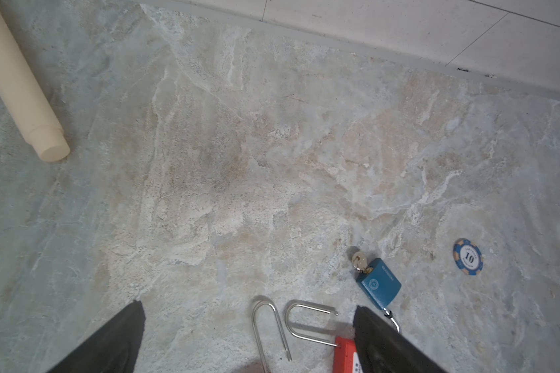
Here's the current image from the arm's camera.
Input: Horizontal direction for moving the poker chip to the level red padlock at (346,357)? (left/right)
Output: Left
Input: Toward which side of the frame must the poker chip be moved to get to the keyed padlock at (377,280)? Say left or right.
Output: Left
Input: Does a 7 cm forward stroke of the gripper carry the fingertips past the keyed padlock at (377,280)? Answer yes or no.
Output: No
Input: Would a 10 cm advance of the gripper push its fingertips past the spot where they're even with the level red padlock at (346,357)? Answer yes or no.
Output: Yes
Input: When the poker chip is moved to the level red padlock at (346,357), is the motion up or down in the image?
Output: Down
